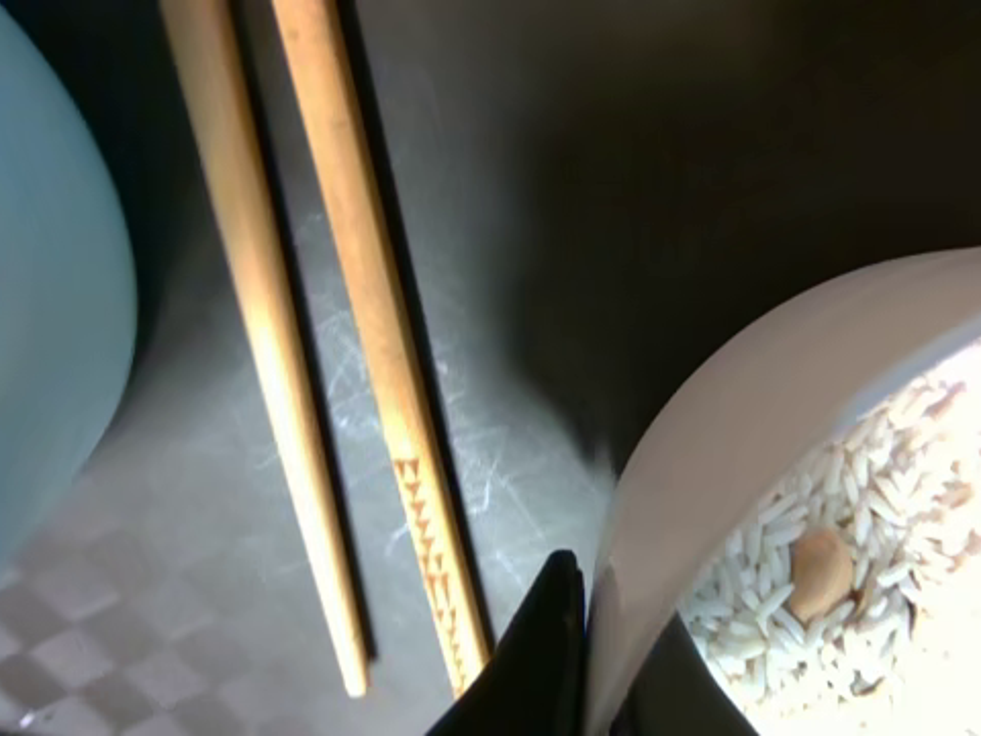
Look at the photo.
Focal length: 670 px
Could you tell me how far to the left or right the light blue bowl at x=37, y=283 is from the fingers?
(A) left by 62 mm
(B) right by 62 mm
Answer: (A) left by 62 mm
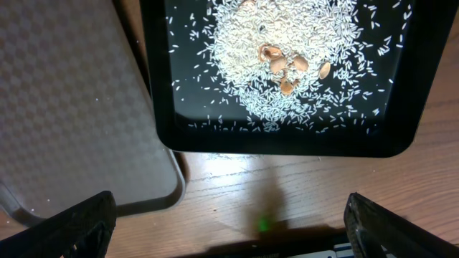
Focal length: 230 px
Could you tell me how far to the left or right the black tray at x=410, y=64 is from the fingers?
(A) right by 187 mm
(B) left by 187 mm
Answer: (A) right by 187 mm
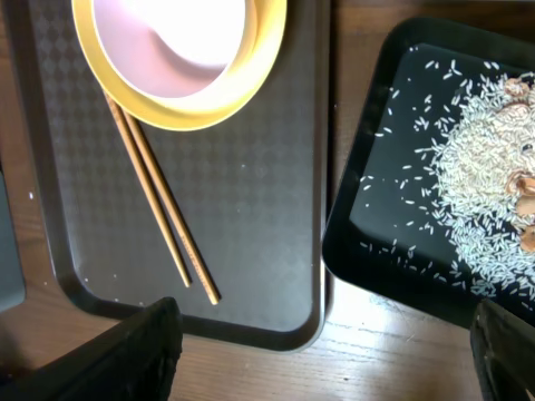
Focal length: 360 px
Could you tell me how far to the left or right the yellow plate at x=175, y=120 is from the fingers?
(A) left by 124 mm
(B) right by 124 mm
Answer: (A) left by 124 mm
